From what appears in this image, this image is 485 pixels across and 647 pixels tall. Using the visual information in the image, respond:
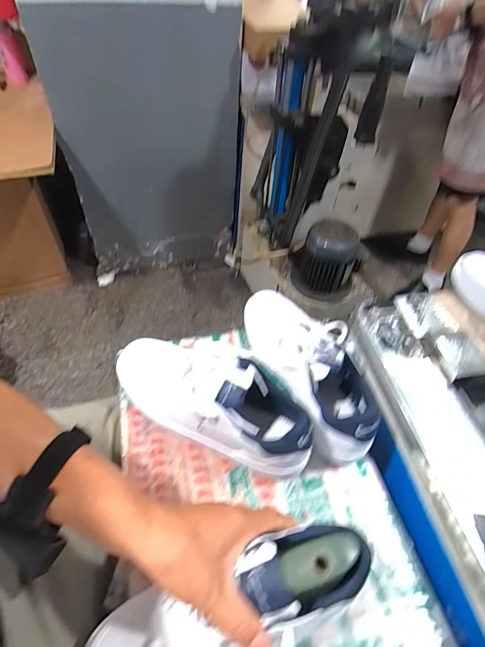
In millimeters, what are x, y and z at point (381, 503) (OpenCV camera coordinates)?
(173, 222, 461)

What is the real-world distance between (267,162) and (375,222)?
0.98 meters

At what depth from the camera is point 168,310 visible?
157.8 cm

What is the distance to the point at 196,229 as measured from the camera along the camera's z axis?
164.7cm

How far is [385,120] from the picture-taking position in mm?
1482

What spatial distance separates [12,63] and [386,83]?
1.29 metres

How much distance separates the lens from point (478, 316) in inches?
21.70

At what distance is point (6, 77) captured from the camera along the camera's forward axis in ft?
4.59

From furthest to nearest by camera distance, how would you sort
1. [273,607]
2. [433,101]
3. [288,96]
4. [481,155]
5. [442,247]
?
1. [442,247]
2. [433,101]
3. [481,155]
4. [288,96]
5. [273,607]

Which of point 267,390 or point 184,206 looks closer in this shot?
point 267,390

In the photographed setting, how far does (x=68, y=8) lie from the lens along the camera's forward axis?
38.62 inches

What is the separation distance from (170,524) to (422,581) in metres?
0.30

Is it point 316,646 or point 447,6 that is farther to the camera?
point 447,6

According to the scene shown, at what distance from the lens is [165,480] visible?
463 mm

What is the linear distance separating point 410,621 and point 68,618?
1.154 ft

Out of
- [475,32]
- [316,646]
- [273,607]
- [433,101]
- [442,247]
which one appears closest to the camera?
[273,607]

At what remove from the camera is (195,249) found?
1.67 meters

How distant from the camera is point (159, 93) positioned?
1.27 metres

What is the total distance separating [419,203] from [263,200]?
0.93m

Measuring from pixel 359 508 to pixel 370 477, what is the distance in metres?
0.04

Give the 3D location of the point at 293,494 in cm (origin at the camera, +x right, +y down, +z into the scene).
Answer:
(6.4, 21.1, 46.2)

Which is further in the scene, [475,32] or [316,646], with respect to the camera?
[475,32]

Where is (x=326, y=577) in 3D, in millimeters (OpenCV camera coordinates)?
(70, 214, 314)
